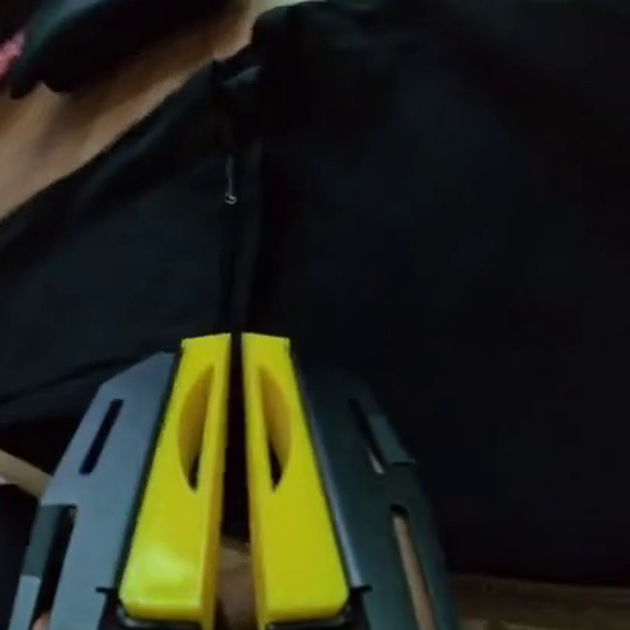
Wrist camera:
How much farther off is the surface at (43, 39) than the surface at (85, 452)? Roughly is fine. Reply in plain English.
Close to 30 cm.

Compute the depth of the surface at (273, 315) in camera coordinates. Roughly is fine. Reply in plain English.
19 cm or so.

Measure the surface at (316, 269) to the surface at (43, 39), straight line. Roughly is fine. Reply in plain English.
Just about 46 cm.

